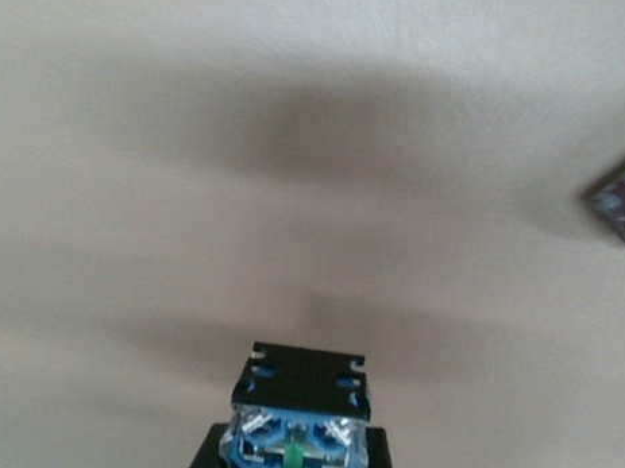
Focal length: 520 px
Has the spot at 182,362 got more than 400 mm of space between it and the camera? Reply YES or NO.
NO.
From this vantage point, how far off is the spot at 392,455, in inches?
Its depth is about 9.1 in.
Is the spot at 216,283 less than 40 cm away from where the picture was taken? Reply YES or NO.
YES.
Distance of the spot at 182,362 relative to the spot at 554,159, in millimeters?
The distance is about 170 mm.
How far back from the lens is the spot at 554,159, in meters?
Depth: 0.187 m.
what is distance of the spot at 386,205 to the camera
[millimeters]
Somewhere near 198 mm.
